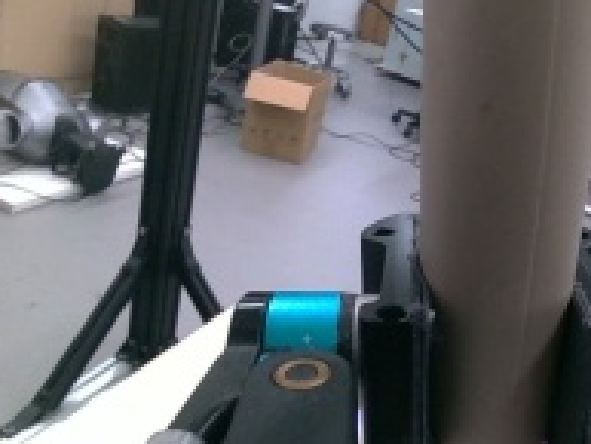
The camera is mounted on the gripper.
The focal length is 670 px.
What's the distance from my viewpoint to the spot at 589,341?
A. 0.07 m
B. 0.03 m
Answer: A
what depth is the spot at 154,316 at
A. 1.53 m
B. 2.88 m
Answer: A
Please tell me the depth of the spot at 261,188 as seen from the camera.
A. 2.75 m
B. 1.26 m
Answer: A
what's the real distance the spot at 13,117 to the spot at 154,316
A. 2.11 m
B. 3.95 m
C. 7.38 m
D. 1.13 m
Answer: D
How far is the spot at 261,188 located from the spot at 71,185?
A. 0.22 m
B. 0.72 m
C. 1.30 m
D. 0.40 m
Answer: B
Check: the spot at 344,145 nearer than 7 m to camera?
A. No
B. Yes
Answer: B
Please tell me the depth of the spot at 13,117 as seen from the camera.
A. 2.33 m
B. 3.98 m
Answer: A
